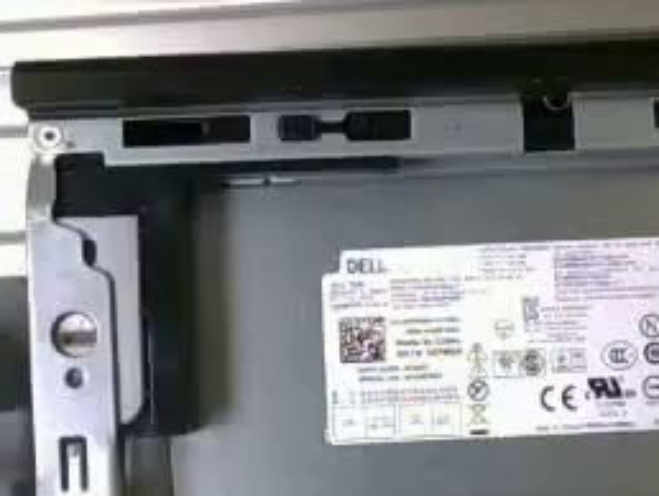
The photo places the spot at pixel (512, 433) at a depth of 22 cm.
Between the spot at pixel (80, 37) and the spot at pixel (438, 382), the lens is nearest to the spot at pixel (438, 382).
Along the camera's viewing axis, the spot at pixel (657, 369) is 22 cm out.
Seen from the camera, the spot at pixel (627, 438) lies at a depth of 22 cm.
